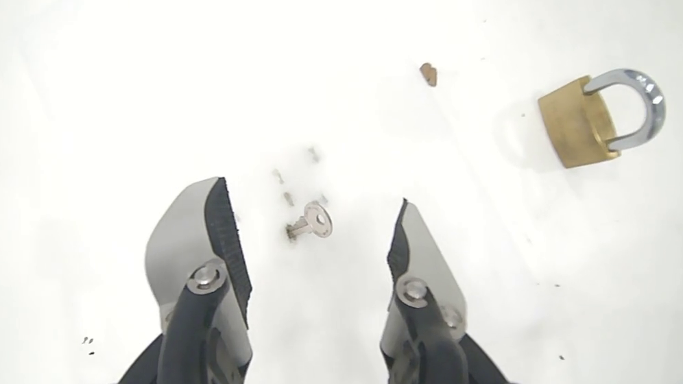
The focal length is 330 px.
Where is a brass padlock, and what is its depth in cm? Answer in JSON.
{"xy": [581, 129], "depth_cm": 16.6}
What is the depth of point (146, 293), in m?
0.191
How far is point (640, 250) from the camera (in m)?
0.190
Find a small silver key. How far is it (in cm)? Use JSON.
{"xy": [315, 222], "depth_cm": 18.0}
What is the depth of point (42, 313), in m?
0.192
